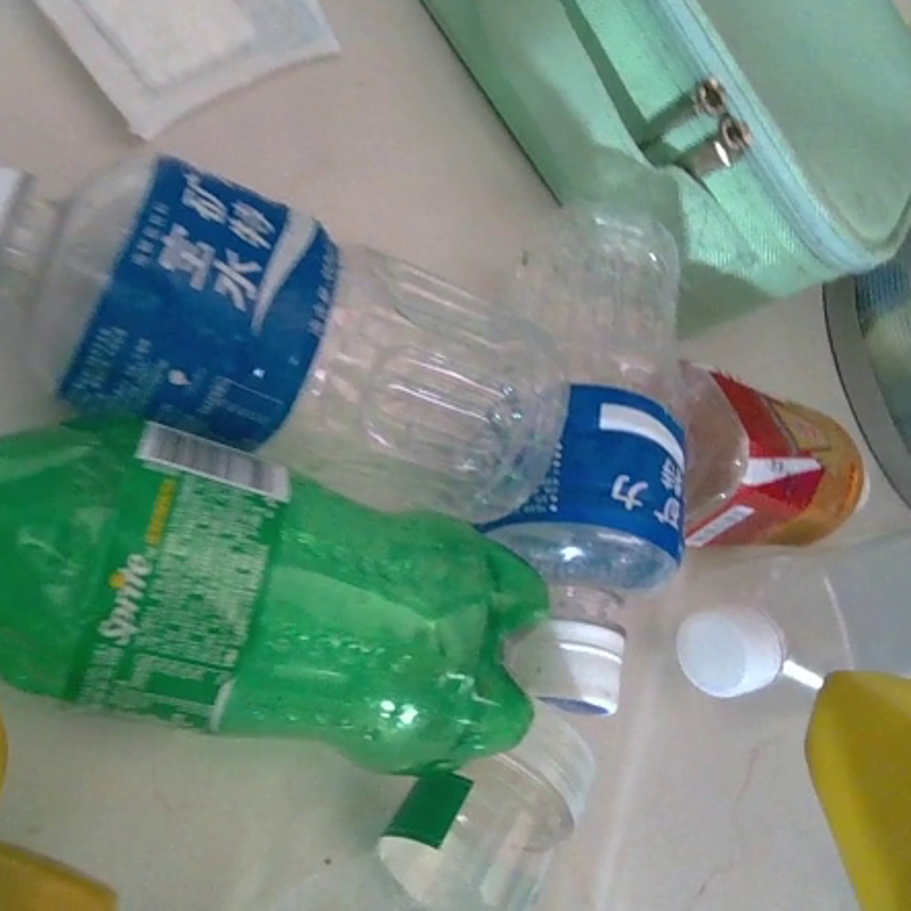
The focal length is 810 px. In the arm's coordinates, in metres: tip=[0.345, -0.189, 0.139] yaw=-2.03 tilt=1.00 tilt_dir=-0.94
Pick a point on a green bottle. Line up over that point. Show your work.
Green bottle: pixel (130, 566)
Going straight down, the gripper lands at: (149, 732)
Error right in the picture ≈ -0.013 m
Error up in the picture ≈ 0.028 m
Picture right, in the arm's axes = (cos(yaw), sin(yaw)) = (cos(-2.03), sin(-2.03)) = (-0.443, -0.896)
Picture up, in the arm's axes = (-sin(yaw), cos(yaw)) = (0.896, -0.443)
Move = error right × picture right + error up × picture up = -0.013 × (-0.443, -0.896) + 0.028 × (0.896, -0.443) = (0.031, -0.001) m
Goal = tip + move = (0.345, -0.189) + (0.031, -0.001) = (0.376, -0.190) m
Length of the move = √(0.031² + (-0.001)²) = 0.031 m
Lined up already (within 0.02 m)? 0.031 ≥ 0.02, so no
